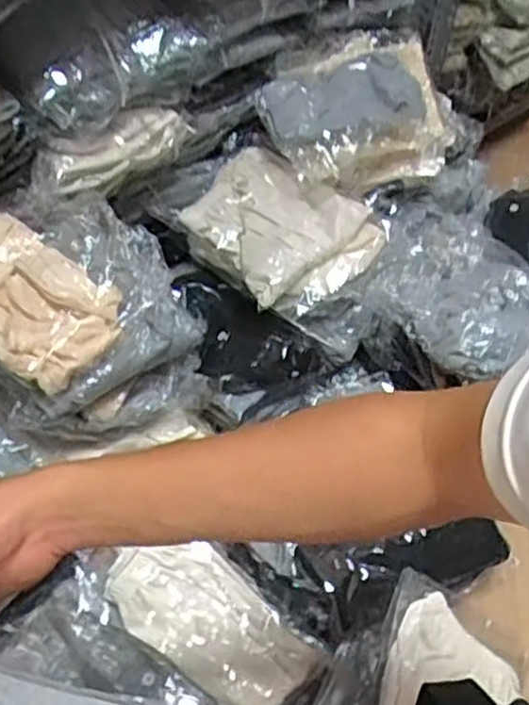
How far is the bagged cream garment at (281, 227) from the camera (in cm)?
100.6
